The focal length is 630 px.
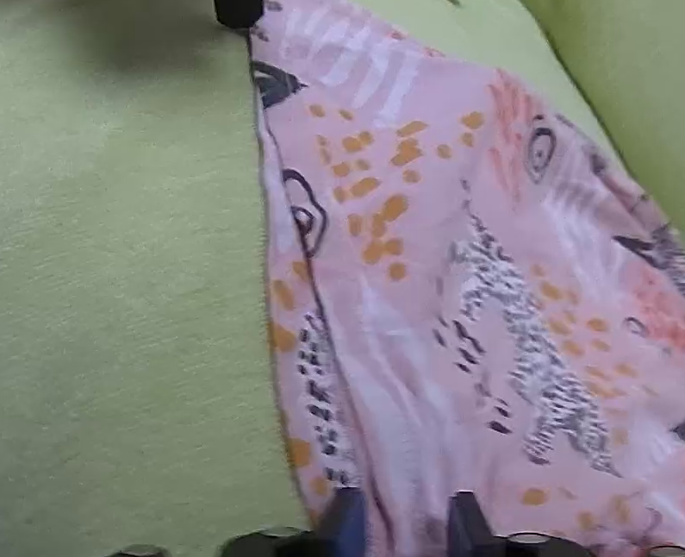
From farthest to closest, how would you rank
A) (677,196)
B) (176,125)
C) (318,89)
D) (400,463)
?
1. (677,196)
2. (318,89)
3. (176,125)
4. (400,463)

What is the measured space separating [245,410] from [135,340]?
0.102ft

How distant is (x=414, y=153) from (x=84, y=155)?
0.12 meters

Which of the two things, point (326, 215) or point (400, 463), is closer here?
point (400, 463)

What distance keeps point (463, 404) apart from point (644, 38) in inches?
19.88

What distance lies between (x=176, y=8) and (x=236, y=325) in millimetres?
129

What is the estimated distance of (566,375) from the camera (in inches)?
8.42

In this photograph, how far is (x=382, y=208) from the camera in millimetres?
206

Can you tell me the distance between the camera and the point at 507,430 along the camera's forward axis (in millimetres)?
172

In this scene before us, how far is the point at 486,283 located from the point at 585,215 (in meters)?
0.13

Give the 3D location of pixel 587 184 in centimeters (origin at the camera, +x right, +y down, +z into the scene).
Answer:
(13.2, -5.4, 33.1)

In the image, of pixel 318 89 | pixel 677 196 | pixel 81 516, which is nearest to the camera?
pixel 81 516

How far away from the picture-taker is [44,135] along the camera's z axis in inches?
6.25

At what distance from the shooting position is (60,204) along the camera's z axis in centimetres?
15.1

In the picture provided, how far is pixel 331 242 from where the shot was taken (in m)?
0.19

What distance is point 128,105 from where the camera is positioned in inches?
7.01

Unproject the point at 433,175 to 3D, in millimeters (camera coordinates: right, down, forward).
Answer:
(32, -38, 229)

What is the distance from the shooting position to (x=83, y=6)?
0.19 meters

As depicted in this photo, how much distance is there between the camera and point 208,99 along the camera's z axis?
0.20 meters

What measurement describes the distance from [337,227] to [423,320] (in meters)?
0.04

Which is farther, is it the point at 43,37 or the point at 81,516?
the point at 43,37

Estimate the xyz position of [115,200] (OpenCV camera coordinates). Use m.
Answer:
(-0.059, -0.021, 0.160)

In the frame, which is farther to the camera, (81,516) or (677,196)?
(677,196)
